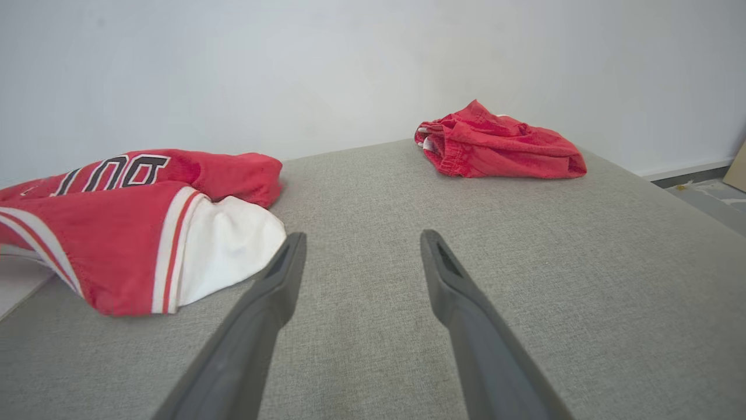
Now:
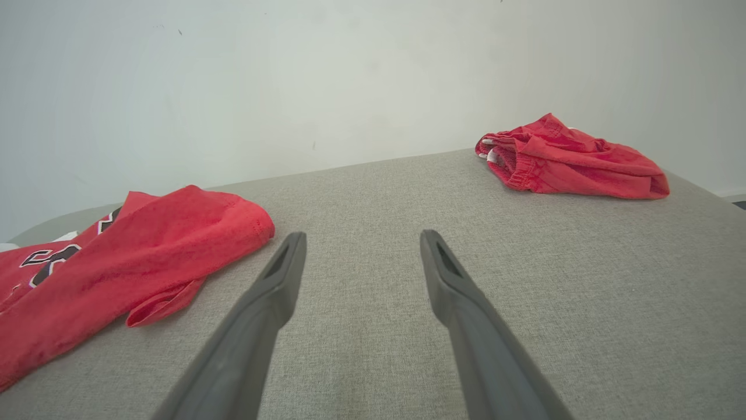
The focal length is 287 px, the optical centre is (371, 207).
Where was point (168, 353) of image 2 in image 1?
[81, 366]
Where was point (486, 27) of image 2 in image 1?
[423, 17]
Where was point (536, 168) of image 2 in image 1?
[464, 153]
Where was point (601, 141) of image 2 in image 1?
[524, 125]
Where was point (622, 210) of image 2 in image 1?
[543, 189]
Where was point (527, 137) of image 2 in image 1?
[453, 124]
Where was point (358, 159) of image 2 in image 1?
[306, 153]
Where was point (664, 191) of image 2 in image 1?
[582, 170]
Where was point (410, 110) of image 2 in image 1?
[354, 101]
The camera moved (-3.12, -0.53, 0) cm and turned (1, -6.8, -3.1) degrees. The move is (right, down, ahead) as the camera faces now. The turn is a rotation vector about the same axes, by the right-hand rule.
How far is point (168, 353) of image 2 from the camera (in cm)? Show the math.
Same point in image 1: (81, 366)
Lens distortion: too large to triangulate
Depth ≈ 19.9 cm
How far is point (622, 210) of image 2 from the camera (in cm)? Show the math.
Same point in image 1: (543, 189)
Lens distortion: too large to triangulate
Depth ≈ 26.1 cm
